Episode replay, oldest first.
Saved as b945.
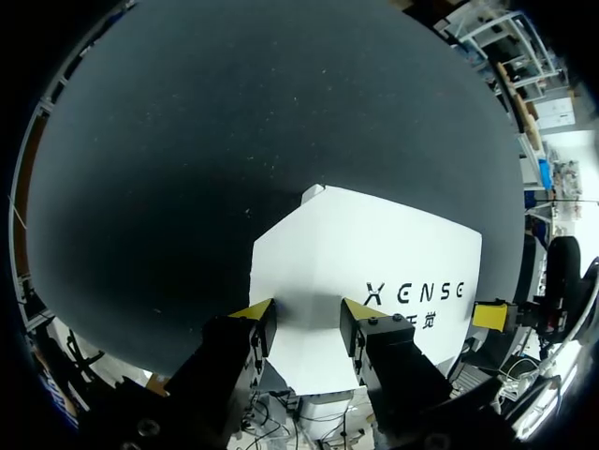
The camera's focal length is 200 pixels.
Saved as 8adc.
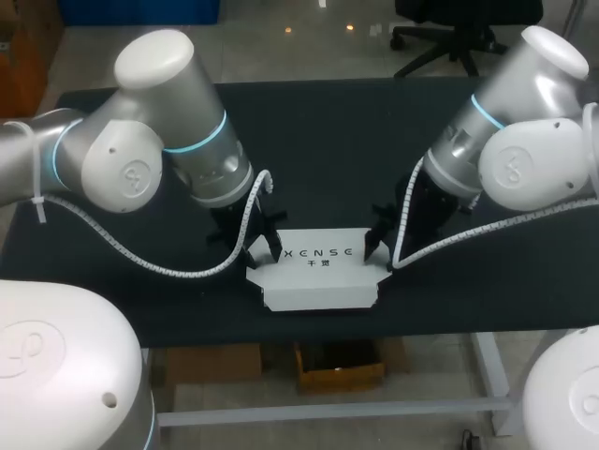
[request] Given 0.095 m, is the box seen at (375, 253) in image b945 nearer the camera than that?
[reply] no
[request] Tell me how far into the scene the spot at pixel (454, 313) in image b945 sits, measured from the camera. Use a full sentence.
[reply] The picture puts the spot at pixel (454, 313) in image b945 at a depth of 0.150 m.
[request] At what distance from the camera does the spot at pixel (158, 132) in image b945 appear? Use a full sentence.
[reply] The spot at pixel (158, 132) in image b945 sits 0.117 m from the camera.
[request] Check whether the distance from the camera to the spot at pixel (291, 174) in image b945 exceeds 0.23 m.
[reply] no
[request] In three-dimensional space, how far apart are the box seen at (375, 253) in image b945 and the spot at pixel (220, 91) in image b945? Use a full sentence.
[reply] The actual distance between the box seen at (375, 253) in image b945 and the spot at pixel (220, 91) in image b945 is close to 0.185 m.
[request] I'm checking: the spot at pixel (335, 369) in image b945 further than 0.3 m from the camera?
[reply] no
